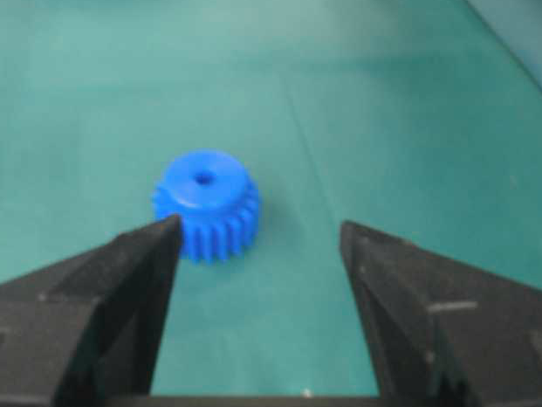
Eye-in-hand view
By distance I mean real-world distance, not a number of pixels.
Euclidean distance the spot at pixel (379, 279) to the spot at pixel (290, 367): 19.1 centimetres
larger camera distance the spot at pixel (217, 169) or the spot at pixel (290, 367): The spot at pixel (217, 169)
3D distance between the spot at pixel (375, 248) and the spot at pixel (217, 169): 22.6 centimetres
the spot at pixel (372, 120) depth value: 45.8 centimetres
